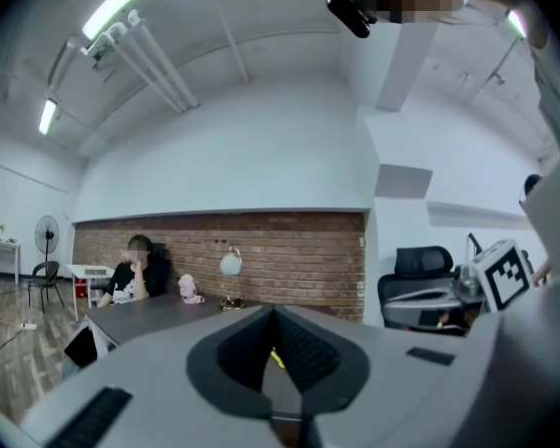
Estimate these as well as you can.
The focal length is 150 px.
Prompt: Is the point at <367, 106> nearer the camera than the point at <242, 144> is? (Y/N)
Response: Y

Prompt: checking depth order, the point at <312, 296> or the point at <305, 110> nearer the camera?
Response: the point at <312, 296>

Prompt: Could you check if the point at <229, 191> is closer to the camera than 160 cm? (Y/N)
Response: Y

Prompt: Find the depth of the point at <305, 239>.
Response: 106.9 cm

